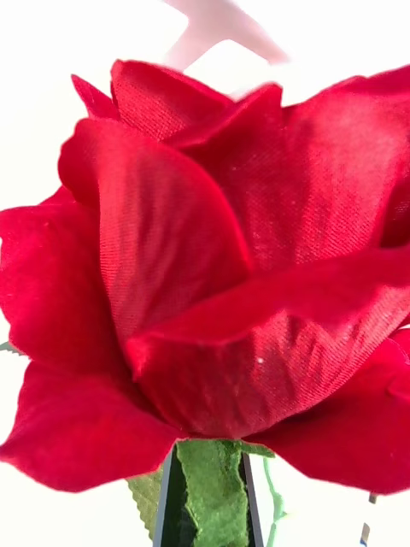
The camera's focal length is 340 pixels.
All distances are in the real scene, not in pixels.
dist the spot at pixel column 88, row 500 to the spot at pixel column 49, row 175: 0.155 m
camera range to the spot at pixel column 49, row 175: 0.132 m
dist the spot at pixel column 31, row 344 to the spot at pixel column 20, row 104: 0.099 m
